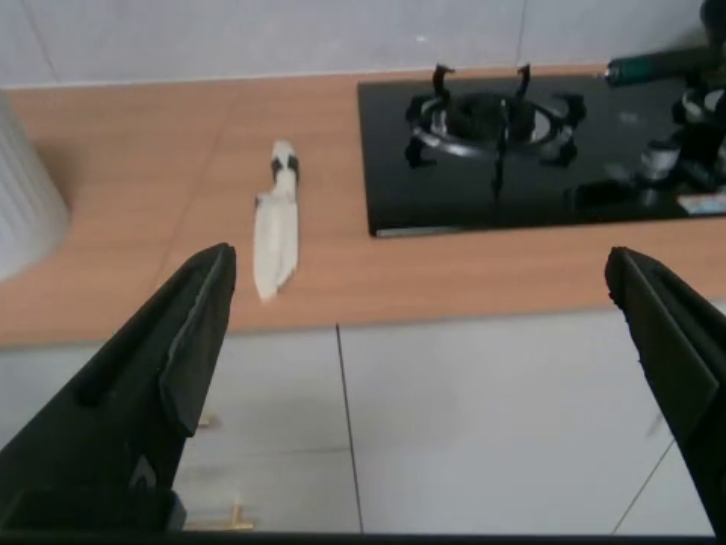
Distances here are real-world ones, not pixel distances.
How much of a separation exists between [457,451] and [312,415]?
19.9 cm

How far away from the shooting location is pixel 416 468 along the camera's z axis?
0.617 meters

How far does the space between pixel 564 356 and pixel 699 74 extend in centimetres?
39.9

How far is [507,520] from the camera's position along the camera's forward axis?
78.4cm

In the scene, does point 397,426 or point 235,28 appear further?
point 235,28

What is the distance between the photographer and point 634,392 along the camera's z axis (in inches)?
20.22

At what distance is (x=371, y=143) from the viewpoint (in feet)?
1.807

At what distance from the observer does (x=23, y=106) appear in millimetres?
701

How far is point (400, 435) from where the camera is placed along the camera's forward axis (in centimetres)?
54.8

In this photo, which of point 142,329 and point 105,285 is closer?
point 142,329

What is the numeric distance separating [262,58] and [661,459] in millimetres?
845

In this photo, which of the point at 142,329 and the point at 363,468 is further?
the point at 363,468

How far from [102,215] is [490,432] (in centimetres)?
46.5

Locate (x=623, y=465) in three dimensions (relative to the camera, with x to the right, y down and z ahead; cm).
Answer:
(36.6, 27.1, 67.5)

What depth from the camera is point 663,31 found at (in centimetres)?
77.7

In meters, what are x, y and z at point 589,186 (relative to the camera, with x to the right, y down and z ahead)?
(0.220, -0.083, 0.471)

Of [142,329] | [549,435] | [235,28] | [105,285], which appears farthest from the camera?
[235,28]

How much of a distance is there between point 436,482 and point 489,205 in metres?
0.395

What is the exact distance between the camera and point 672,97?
0.596 metres

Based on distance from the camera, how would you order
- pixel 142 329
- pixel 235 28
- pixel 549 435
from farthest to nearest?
pixel 235 28
pixel 549 435
pixel 142 329

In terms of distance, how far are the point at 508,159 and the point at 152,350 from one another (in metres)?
0.477

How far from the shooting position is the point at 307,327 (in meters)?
0.393

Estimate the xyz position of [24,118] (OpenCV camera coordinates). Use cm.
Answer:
(-43.8, -20.0, 66.5)
